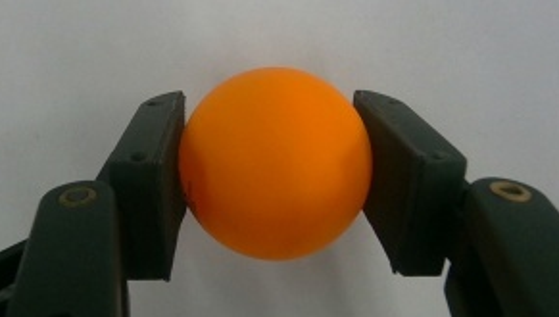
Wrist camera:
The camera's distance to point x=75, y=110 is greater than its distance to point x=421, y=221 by 3.5 cm.
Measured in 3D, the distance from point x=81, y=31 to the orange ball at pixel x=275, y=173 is 7.6 cm.
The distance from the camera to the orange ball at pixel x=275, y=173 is 7.7 cm.
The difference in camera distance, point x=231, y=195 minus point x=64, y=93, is -3.4 cm.
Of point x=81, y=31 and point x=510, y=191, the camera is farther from point x=81, y=31.
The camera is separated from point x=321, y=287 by 12.5 cm.
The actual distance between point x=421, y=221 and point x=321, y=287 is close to 5.5 cm.
